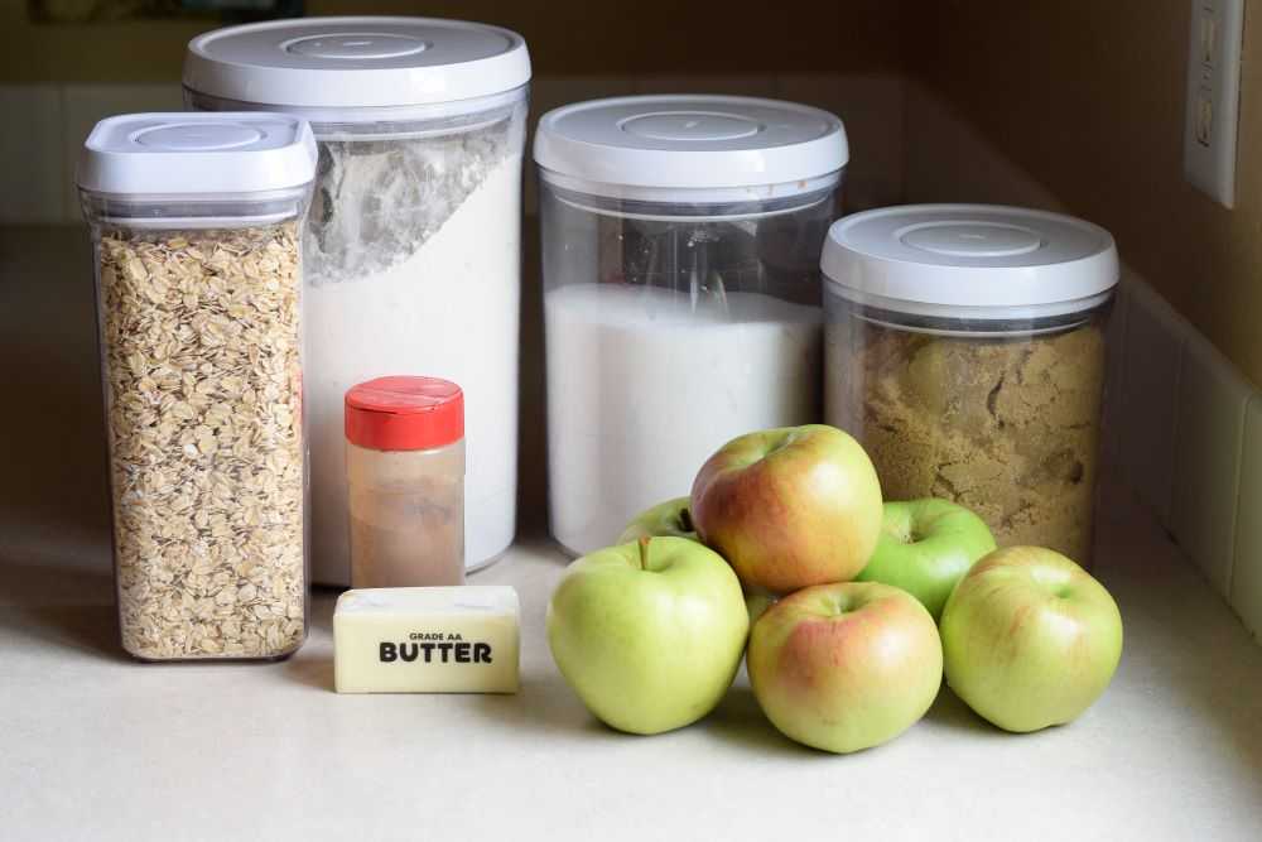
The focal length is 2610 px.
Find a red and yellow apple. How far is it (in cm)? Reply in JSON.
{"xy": [844, 665], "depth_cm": 109.4}
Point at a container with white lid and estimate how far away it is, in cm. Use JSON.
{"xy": [400, 226], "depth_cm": 124.0}
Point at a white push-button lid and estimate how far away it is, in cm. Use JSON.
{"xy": [356, 62], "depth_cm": 125.3}
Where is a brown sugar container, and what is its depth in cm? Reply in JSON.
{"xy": [973, 359], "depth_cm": 120.7}
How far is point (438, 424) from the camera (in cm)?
121.4
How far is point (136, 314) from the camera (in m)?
1.141
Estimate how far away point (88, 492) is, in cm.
141.0
